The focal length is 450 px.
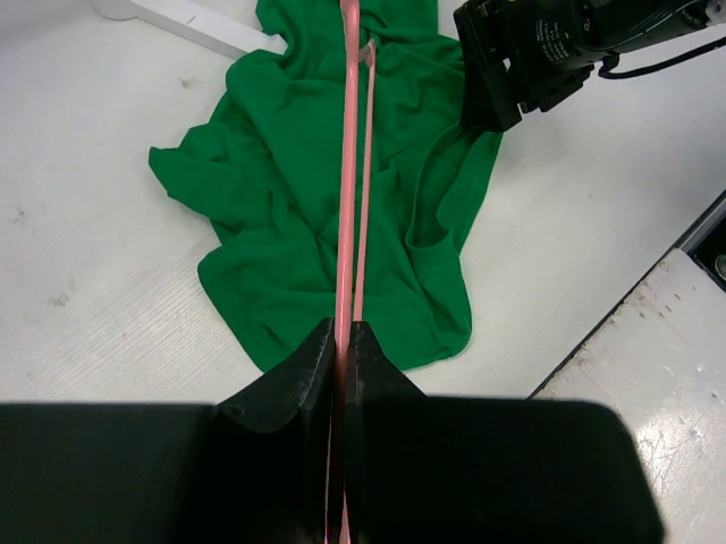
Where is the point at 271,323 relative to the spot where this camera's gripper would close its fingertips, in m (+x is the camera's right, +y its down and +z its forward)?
(-0.066, 0.020, 0.217)

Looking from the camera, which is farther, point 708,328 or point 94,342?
point 708,328

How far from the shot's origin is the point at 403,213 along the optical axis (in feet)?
1.365

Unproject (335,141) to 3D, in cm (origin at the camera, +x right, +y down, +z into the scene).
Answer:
(-2.2, -12.8, 41.1)

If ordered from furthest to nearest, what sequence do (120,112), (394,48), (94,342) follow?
(394,48), (120,112), (94,342)

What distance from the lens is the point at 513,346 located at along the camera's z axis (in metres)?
0.408

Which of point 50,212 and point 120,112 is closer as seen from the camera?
point 50,212

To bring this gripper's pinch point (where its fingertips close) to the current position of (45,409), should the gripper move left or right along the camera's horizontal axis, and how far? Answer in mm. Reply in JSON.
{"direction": "left", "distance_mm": 19}

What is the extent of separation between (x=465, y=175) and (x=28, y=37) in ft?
1.470

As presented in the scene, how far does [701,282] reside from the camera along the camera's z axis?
445 mm

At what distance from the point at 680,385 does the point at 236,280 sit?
421 millimetres

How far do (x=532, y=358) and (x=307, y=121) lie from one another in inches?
11.91

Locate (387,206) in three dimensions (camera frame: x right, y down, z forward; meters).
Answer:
(0.027, -0.066, 0.409)

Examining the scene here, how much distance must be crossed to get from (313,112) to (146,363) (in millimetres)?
269

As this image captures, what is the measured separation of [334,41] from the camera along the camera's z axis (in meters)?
0.459

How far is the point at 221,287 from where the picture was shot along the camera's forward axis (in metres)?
0.371

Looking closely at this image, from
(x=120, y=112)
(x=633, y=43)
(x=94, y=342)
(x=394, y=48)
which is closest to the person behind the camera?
(x=633, y=43)

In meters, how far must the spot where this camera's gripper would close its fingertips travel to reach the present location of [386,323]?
0.236

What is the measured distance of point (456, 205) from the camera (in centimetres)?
42.5

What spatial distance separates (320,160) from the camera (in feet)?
1.321

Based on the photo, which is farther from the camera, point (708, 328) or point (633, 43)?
point (708, 328)

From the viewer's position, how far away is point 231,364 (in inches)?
14.77

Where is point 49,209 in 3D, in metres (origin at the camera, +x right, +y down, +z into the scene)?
(-0.276, -0.062, 0.391)

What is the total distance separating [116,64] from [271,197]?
0.722ft

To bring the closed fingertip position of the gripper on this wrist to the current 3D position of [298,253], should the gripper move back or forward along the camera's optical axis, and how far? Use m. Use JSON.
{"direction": "forward", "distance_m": 0.228}

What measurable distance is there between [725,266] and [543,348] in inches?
8.44

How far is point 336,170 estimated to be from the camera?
1.320ft
